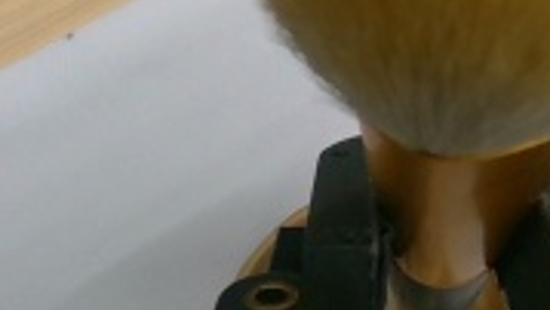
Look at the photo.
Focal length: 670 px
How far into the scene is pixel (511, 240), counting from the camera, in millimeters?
90 millimeters
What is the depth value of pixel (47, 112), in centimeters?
26.0 centimeters
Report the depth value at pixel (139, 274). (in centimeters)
23.5 centimeters
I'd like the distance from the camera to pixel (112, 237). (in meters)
0.240 meters
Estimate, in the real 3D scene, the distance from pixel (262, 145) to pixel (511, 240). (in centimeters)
17.0 centimeters
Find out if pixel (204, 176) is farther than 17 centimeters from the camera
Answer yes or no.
yes
